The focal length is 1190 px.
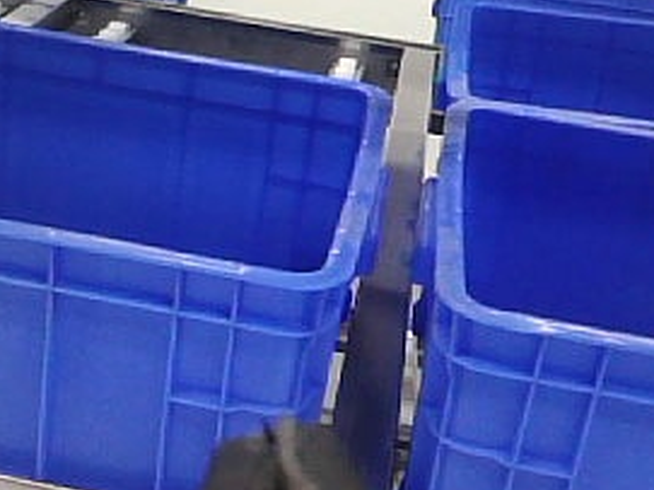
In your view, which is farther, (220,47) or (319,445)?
(220,47)

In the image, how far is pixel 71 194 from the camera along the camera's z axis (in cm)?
89.6

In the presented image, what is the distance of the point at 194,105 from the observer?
86.4 cm

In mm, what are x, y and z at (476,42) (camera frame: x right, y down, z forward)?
(146, -199, 1169)

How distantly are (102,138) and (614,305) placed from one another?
400 mm

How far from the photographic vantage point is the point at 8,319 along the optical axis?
0.60m

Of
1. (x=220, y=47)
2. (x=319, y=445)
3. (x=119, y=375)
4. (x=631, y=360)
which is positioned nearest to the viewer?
(x=319, y=445)

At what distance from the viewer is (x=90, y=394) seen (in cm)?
61.3

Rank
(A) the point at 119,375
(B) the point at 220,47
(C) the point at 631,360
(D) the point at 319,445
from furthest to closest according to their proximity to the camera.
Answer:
(B) the point at 220,47 → (A) the point at 119,375 → (C) the point at 631,360 → (D) the point at 319,445

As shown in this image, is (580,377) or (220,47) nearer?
(580,377)

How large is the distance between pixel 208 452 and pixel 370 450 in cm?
12.1

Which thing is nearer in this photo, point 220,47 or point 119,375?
point 119,375

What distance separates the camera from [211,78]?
85.5 centimetres

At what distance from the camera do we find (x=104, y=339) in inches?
23.49

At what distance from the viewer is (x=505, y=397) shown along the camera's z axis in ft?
1.92

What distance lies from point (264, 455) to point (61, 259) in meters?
0.49

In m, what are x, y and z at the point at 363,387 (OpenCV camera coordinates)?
(0.023, 0.090, 0.761)

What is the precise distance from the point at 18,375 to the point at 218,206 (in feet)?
0.99

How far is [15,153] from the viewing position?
890 millimetres

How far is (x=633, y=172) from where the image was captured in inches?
33.83

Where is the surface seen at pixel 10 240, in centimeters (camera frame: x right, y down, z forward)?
(-15.6, -0.2, 57.8)

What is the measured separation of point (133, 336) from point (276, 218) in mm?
306
